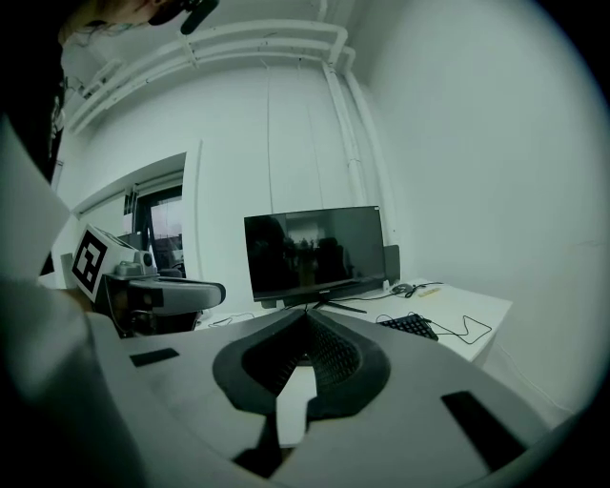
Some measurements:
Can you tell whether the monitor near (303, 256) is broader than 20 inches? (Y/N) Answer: N
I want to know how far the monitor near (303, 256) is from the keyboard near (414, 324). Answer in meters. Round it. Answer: 0.49 meters
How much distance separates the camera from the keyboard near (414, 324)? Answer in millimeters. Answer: 374 millimeters
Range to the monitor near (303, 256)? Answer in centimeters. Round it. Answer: 61 centimeters
